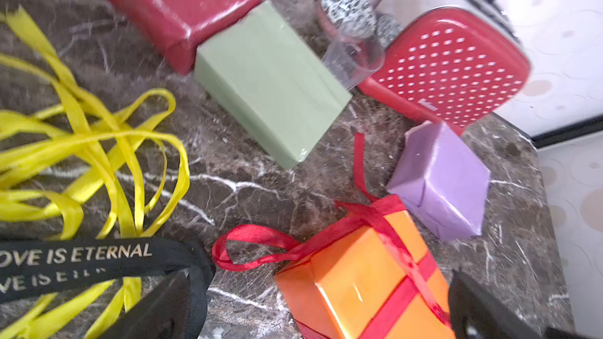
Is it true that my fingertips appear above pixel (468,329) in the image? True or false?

true

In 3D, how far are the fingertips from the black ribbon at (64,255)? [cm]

26.0

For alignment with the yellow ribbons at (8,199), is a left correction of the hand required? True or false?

true

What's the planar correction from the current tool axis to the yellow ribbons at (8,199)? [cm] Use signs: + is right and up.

-25.9, -5.2

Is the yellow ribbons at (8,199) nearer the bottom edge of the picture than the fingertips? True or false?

false

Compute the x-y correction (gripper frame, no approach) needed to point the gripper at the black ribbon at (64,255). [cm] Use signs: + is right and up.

-22.0, -9.9

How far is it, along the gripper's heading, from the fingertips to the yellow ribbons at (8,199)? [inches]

4.4

